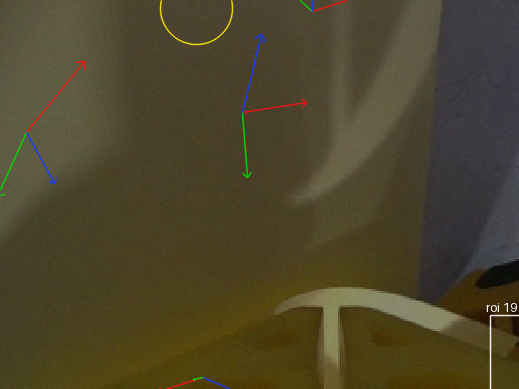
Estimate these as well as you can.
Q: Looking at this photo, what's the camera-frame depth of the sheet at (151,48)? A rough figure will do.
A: 8 centimetres.
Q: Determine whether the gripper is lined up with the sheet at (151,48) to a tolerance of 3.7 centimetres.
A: No.
